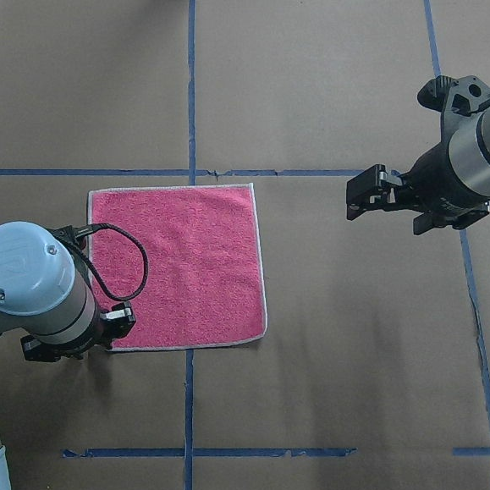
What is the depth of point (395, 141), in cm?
92.3
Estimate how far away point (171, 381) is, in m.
0.788
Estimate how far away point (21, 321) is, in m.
0.514
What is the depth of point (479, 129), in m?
0.523
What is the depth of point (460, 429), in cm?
76.6
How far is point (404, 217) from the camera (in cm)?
87.5
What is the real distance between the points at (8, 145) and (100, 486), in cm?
51.5
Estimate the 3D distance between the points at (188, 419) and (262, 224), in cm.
29.5
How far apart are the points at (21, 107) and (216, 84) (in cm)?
31.1
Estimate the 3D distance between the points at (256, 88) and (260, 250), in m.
0.277
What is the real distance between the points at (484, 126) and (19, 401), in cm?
63.3
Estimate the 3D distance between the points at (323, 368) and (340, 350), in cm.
3.4
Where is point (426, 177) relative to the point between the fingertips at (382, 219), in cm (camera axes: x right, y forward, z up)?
0.1, -13.9, 3.7
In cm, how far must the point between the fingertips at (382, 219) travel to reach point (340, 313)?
16.0
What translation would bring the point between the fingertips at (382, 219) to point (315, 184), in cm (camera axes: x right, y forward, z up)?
-5.3, 16.2, 5.9
